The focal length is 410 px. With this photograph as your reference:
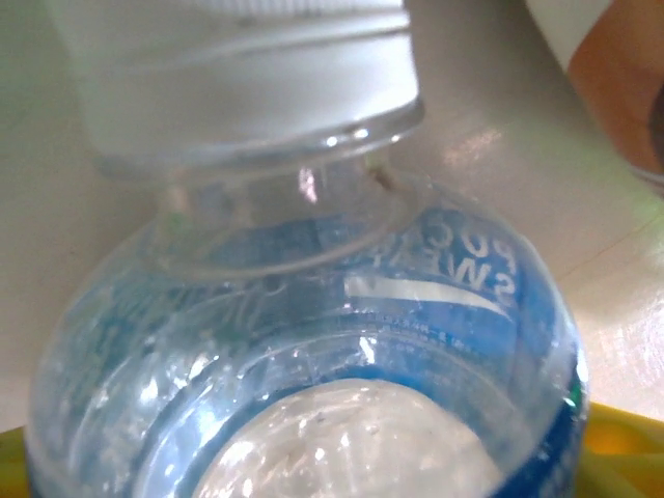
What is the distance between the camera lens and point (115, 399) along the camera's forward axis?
0.07 m

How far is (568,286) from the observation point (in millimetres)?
98

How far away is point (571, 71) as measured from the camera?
0.239ft

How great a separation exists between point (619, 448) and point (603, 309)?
0.04 m

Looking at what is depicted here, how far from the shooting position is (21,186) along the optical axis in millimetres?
70

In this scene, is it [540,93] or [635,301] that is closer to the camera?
[540,93]

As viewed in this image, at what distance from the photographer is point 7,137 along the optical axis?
2.60 inches

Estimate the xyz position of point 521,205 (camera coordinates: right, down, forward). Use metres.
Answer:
(0.040, -0.009, 0.085)

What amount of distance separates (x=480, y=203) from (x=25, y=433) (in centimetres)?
9.3

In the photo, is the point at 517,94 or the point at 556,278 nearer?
the point at 517,94

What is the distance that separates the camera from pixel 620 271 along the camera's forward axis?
0.322 feet

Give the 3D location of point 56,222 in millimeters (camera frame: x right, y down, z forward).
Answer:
(-50, -5, 74)

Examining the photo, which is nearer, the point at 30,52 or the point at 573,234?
the point at 30,52

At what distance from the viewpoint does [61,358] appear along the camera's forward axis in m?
0.08

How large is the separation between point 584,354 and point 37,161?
12.8 centimetres

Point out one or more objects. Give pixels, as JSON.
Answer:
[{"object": "clear plastic bottle", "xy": [311, 342]}]

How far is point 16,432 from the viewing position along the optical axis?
0.07 metres

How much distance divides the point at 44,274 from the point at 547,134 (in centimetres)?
10.1
